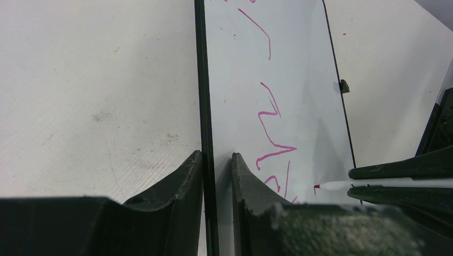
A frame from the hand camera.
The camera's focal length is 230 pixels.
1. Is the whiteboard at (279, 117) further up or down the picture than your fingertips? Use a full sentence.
In the picture, the whiteboard at (279, 117) appears further up.
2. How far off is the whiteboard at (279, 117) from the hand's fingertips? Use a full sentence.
The Euclidean distance from the gripper fingertips to the whiteboard at (279, 117) is 8.0 cm.
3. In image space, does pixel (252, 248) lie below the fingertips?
Yes.
